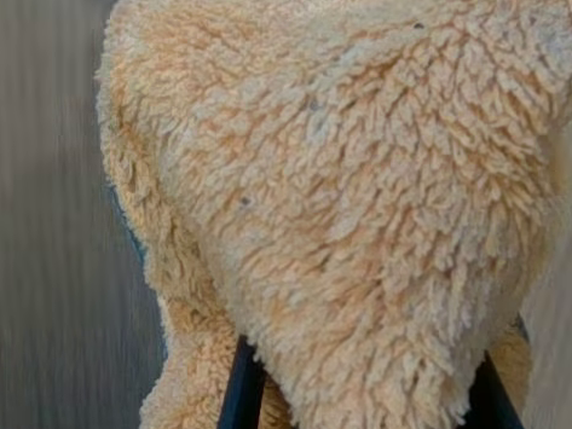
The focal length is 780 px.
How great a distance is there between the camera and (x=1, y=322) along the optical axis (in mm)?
446

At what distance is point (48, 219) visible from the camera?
1.386ft

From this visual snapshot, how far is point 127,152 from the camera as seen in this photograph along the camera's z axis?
0.458 ft

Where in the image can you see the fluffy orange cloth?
(369,141)

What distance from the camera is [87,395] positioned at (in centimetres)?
45.8

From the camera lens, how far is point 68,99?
40.0 cm

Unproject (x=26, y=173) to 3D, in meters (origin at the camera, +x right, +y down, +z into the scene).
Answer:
(-0.141, -0.022, 0.415)

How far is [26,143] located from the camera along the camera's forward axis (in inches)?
16.10

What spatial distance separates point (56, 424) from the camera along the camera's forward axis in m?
0.467

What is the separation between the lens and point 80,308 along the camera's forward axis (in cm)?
43.9

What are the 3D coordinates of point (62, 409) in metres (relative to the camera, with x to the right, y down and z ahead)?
(-0.140, 0.119, 0.463)
